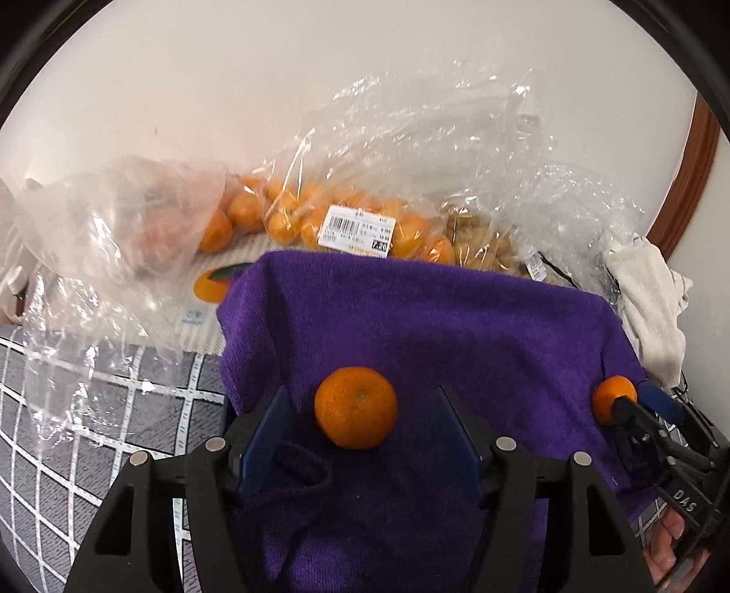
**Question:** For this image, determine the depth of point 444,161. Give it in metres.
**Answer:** 0.238 meters, roughly.

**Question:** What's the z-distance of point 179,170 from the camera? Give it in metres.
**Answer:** Its depth is about 0.181 meters.

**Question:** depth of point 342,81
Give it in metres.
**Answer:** About 0.197 meters from the camera.

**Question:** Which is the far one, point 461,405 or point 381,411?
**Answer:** My answer is point 381,411.

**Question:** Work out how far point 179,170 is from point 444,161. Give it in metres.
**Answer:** They're about 0.247 meters apart.

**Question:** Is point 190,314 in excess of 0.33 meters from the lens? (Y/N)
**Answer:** N

